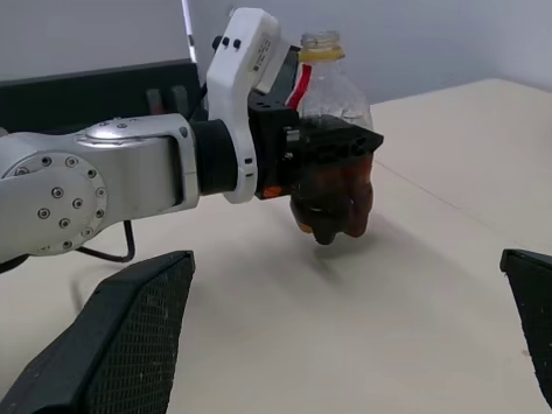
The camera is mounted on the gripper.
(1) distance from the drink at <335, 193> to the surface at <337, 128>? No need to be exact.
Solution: Roughly 50 mm.
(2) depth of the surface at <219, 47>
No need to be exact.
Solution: Roughly 291 mm.
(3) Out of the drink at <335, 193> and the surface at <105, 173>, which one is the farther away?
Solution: The drink at <335, 193>.
